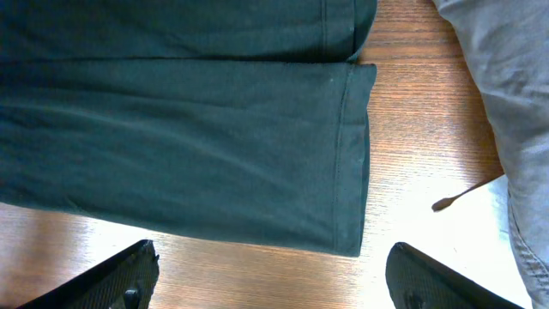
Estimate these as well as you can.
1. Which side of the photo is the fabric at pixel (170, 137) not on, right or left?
Right
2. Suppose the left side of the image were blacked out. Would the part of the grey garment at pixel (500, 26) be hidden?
No
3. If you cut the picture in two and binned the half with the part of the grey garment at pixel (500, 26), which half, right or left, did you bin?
Right
